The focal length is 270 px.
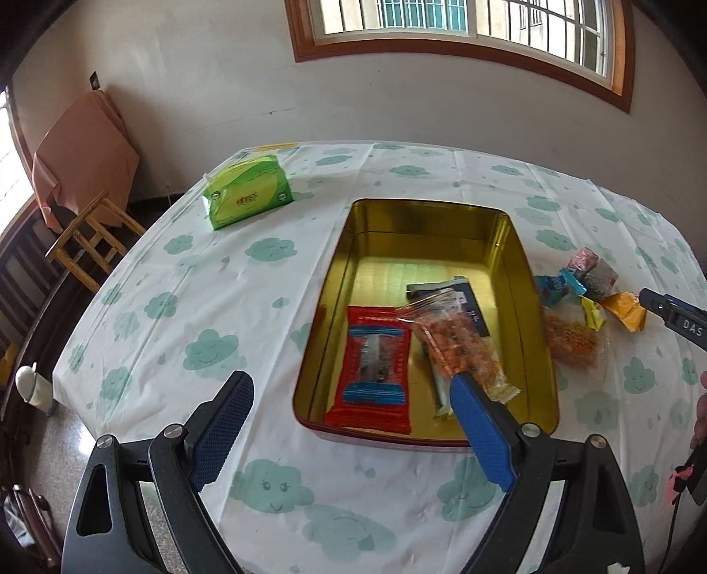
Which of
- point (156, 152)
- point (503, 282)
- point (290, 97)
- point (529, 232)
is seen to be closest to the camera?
point (503, 282)

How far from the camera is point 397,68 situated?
799mm

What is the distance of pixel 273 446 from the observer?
0.184 meters

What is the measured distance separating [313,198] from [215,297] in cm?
20.6

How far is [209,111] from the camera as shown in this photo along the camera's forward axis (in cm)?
110.5

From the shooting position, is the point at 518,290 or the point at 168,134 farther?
the point at 168,134

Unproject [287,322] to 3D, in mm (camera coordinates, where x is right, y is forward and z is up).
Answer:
(-61, 255, -21)

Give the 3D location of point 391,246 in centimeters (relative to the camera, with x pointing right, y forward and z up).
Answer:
(4.5, 30.4, 6.1)

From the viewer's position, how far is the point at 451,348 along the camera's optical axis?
18.0 cm

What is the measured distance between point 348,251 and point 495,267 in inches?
6.48

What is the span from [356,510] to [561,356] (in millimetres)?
221

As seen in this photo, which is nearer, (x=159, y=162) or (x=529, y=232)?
(x=529, y=232)

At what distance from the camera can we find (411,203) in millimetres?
278

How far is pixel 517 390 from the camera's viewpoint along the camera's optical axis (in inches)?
6.18

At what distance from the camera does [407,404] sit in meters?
0.183

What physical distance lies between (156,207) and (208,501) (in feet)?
7.988

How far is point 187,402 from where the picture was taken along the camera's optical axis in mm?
209

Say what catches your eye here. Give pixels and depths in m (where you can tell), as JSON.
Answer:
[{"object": "gold tin", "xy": [424, 230], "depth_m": 0.301}, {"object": "draped folded table", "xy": [80, 150]}, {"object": "green tissue pack", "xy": [246, 196], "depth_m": 0.353}, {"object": "red packet", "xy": [375, 362], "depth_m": 0.183}, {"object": "dark blue packet", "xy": [463, 300]}, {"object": "wooden chair", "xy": [96, 254]}]
